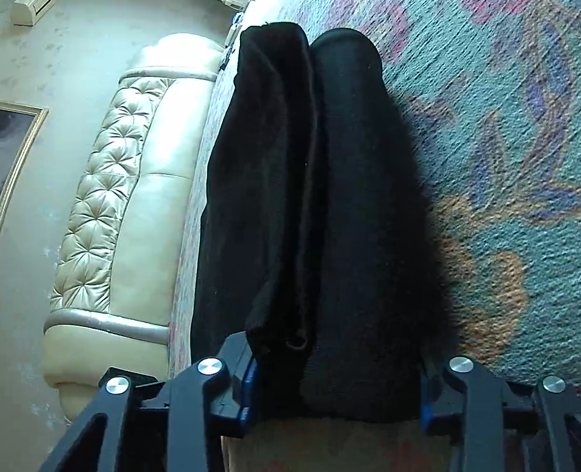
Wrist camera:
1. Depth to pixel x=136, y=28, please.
71 in
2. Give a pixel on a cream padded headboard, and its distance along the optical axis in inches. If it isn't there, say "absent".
x=128, y=179, 51 in
